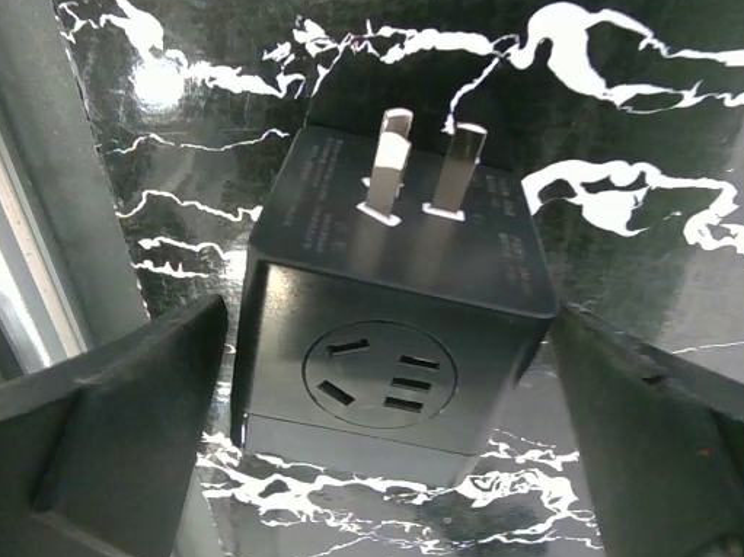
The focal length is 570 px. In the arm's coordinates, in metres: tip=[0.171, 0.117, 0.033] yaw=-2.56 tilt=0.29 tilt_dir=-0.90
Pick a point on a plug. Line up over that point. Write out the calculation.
Plug: at (401, 307)
Going straight down, the gripper lands at: (387, 317)
Offset right in the image ≈ 0.003 m
Offset up in the image ≈ 0.032 m
Image right, in the arm's axes = (cos(yaw), sin(yaw)) = (cos(-2.56), sin(-2.56)) = (-0.836, -0.549)
Image up, in the arm's axes = (-sin(yaw), cos(yaw)) = (0.549, -0.836)
Move = offset right × image right + offset up × image up = 0.003 × (-0.836, -0.549) + 0.032 × (0.549, -0.836) = (0.015, -0.028) m
New position = tip + move = (0.171, 0.117) + (0.015, -0.028) = (0.186, 0.089) m
Distance to move = √(0.015² + (-0.028)²) = 0.032 m
Lined up already (within 0.02 m)? 0.032 ≥ 0.02, so no
